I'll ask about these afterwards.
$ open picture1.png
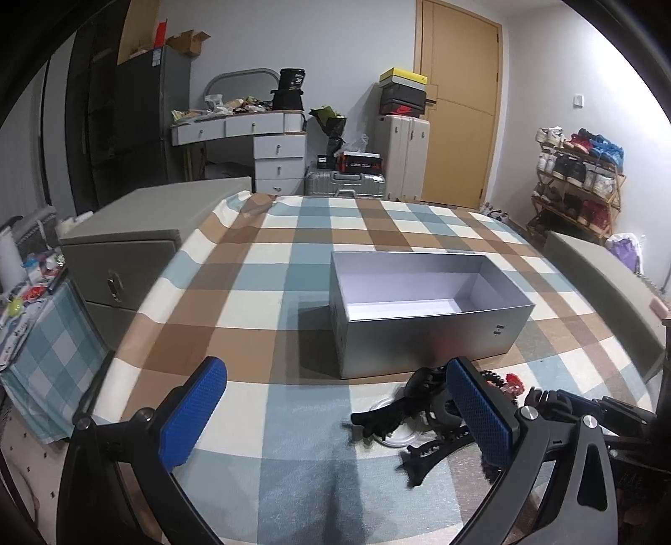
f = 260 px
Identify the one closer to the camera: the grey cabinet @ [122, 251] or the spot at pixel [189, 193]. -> grey cabinet @ [122, 251]
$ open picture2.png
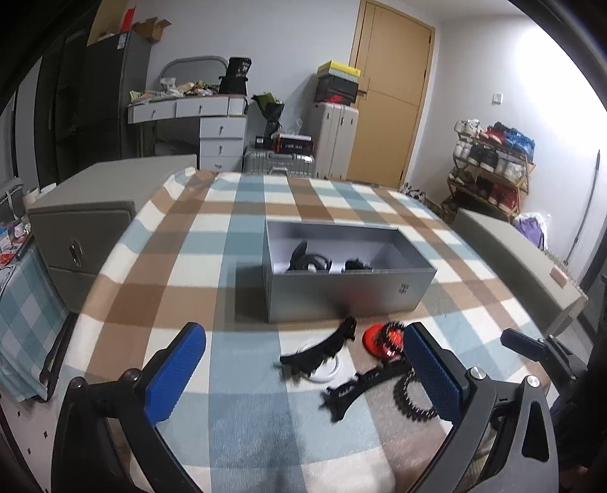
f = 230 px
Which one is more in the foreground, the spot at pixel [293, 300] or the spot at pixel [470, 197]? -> spot at pixel [293, 300]
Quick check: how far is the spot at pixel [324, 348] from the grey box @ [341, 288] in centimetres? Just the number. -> 5.7
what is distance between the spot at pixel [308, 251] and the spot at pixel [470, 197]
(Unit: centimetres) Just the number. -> 178.6
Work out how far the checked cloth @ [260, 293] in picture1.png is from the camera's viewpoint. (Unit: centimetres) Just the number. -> 28.7
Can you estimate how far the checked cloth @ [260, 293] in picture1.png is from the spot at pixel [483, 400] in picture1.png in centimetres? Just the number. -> 25.7
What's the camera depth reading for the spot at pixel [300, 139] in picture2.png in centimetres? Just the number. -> 138.6
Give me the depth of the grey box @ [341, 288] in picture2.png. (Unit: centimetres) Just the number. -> 21.3
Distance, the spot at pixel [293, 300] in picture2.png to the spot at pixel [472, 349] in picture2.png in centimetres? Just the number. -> 23.2
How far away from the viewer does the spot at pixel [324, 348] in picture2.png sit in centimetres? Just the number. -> 19.3
